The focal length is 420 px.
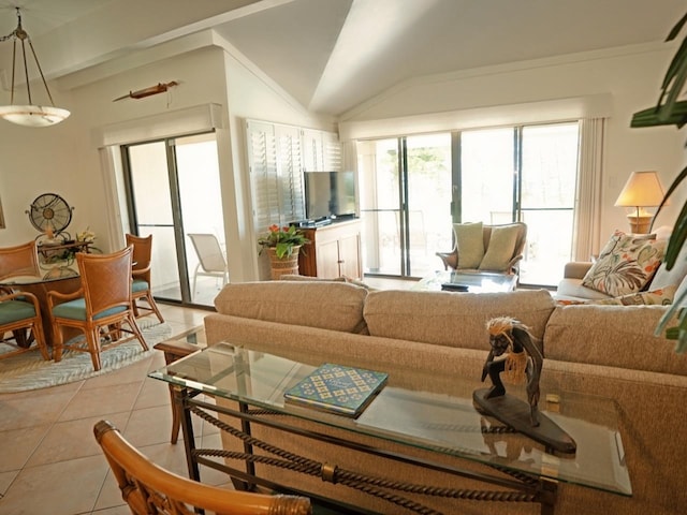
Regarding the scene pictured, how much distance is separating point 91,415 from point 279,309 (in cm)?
182

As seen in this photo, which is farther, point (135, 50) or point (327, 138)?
point (327, 138)

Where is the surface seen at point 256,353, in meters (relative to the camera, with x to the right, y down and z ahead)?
(-0.35, 0.38, 1.69)

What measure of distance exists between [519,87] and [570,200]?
145cm

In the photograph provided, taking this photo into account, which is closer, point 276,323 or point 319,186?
point 276,323

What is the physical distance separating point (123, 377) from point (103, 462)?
1.13 meters

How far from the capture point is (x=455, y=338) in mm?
1461

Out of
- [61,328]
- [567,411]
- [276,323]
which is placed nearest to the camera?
[567,411]

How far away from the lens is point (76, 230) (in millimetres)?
5617

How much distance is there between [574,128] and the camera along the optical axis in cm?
489

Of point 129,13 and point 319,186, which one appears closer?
point 129,13

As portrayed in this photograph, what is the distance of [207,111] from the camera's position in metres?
4.11

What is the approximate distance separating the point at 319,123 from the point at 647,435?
512cm

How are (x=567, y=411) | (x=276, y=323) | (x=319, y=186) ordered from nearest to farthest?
(x=567, y=411) → (x=276, y=323) → (x=319, y=186)

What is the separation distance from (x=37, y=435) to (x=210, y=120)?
9.59ft

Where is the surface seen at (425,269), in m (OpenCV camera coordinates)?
(1.17, 0.18, 6.04)

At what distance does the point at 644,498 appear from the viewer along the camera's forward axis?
1185mm

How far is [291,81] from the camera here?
4.65 meters

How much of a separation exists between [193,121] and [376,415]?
3.88 metres

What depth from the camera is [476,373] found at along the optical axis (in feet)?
4.44

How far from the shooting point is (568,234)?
5160 millimetres

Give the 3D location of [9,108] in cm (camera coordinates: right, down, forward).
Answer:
(-261, -116, 331)

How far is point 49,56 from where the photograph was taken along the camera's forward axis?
449 cm
